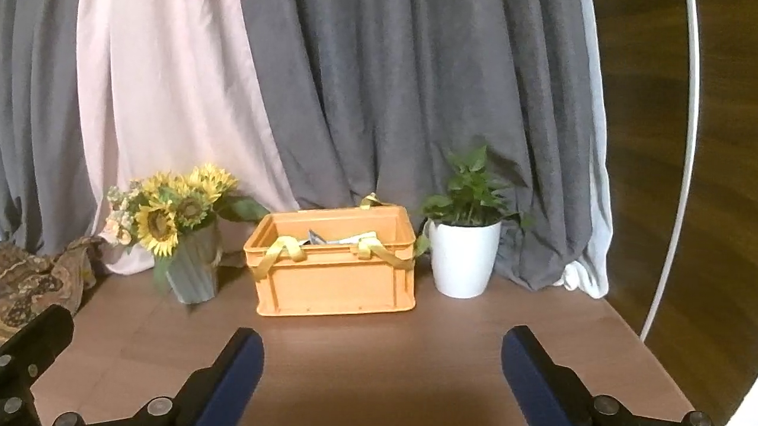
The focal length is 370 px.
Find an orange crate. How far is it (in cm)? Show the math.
Location: (333, 262)
Edge pixels: (247, 266), (414, 256)
Span in pixels = √((414 − 247)² + (266 − 256)²) = 167 px
True span ≈ 28.4 cm
Depth = focal length × true span ÷ span in pixels = 370 × 28.4 ÷ 167 = 62.9 cm
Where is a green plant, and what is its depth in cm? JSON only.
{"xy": [466, 233], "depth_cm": 61.5}
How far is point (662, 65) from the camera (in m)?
0.396
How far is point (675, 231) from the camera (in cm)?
42.7
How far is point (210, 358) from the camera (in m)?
0.532
